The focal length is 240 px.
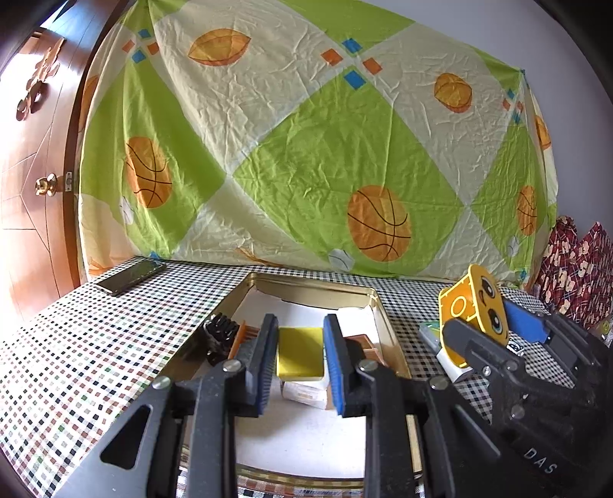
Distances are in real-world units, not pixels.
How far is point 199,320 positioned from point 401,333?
29.4 centimetres

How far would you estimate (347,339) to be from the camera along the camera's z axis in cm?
9.7

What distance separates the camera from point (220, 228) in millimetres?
470

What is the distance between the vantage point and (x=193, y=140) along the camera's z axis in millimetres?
404

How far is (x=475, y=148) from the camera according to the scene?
412mm

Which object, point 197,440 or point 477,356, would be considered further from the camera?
point 477,356

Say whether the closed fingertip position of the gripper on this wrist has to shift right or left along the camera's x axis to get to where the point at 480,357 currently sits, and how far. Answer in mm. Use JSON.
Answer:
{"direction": "right", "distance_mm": 88}

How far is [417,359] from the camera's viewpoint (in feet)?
0.838

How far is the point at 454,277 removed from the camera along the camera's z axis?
51.8cm

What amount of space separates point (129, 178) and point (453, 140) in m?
0.748

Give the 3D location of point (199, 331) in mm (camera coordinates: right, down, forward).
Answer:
(-95, 66, 200)

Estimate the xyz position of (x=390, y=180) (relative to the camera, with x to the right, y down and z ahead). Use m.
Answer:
(0.186, -0.166, 0.434)

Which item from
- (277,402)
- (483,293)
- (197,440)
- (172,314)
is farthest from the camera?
(172,314)

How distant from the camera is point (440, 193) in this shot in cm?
44.4

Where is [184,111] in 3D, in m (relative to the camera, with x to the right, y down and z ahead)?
(-0.247, -0.322, 0.379)

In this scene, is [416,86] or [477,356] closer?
[477,356]

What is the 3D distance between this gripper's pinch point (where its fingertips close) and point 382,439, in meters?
0.089

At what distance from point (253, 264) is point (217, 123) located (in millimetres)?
314

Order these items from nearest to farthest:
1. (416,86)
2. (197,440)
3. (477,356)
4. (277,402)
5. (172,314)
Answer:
(197,440), (477,356), (277,402), (172,314), (416,86)

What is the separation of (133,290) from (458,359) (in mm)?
448

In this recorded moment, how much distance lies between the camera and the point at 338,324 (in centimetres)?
10.8

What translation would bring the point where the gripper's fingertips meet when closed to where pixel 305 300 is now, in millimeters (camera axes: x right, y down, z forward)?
(10, 26, 231)

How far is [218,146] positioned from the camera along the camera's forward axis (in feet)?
1.330

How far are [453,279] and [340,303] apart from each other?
0.381 meters

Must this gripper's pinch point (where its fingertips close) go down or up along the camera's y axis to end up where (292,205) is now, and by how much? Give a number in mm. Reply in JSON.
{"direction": "up", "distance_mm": 146}

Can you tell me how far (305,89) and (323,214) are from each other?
0.861 feet
